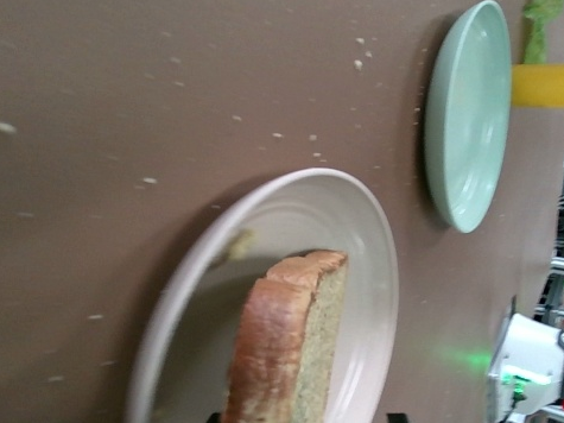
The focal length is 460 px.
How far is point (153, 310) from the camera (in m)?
0.172
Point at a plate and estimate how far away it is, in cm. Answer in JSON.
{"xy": [470, 84], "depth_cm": 43.7}
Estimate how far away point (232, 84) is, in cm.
19.0
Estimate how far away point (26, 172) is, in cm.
13.0
